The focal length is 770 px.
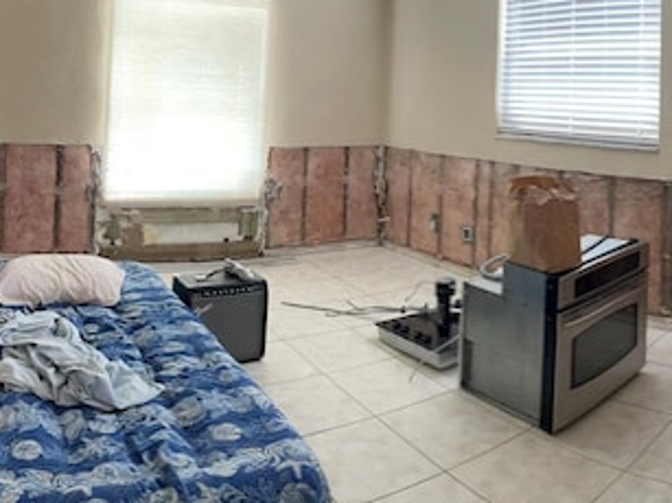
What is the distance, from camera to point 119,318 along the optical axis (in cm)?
340

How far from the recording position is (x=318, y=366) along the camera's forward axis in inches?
154

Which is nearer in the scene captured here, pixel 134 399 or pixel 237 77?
pixel 134 399

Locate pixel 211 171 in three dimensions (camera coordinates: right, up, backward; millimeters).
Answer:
(-970, 634, -6277)

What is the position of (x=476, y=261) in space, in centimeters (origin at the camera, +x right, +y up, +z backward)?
(109, -8, -591)

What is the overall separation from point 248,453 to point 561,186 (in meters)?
1.80

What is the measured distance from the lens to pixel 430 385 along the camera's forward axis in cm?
363

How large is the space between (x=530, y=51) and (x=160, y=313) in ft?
10.8

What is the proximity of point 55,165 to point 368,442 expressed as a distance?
390 centimetres

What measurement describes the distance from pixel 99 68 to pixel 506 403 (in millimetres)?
4129

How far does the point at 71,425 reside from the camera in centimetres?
235

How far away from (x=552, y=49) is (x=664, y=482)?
3287mm

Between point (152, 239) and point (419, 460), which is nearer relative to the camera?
point (419, 460)

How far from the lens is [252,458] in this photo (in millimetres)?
2089

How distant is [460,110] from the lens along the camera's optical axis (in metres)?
5.94

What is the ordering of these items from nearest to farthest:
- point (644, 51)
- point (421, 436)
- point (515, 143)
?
point (421, 436)
point (644, 51)
point (515, 143)

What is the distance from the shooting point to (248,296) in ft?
13.0

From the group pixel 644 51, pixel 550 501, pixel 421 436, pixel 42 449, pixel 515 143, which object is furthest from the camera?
pixel 515 143

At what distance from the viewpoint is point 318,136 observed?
6629 millimetres

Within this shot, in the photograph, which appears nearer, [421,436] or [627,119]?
[421,436]

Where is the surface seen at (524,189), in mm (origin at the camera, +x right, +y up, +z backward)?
(792, 262, -3168)

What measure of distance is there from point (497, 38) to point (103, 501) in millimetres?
4582

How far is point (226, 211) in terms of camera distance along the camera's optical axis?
6336mm
